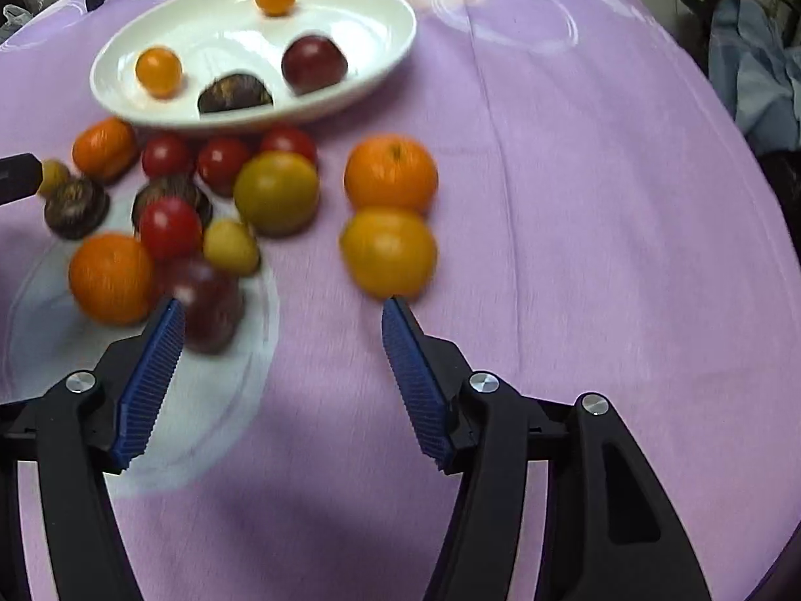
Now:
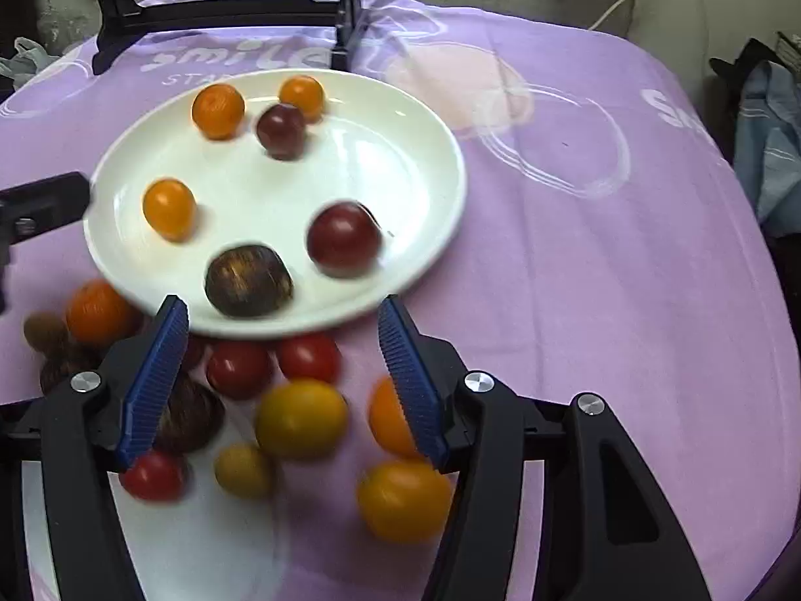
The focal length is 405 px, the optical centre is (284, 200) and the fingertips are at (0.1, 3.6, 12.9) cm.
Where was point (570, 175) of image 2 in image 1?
[519, 36]
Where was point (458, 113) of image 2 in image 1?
[416, 1]
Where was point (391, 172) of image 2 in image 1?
[357, 34]
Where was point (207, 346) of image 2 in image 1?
[197, 157]
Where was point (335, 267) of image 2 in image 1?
[309, 85]
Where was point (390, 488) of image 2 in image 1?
[372, 229]
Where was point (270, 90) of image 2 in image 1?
out of view
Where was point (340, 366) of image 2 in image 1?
[319, 165]
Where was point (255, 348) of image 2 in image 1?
[238, 140]
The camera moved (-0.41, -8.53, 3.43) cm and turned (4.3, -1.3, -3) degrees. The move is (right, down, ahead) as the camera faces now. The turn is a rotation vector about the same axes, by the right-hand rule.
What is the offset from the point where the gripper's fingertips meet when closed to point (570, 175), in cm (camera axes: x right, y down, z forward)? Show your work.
In image 1: (519, 36)
Lens distortion: too large to triangulate
Estimated depth ≈ 25.0 cm
Right of the camera ≈ 21.6 cm
Down from the camera ≈ -1.9 cm
Offset = (right, down, depth) − fingertips = (21.6, -1.9, 25.0) − (0.1, 3.6, 12.9) = (21.5, -5.5, 12.1) cm
Would closing now pinch that exact spot? no
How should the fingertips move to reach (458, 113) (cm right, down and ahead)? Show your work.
In image 1: (416, 1)
Lens distortion: too large to triangulate
Estimated depth ≈ 31.9 cm
Right of the camera ≈ 14.9 cm
Down from the camera ≈ -7.4 cm
Offset = (right, down, depth) − fingertips = (14.9, -7.4, 31.9) − (0.1, 3.6, 12.9) = (14.8, -11.0, 19.0) cm
Would closing now pinch that exact spot? no
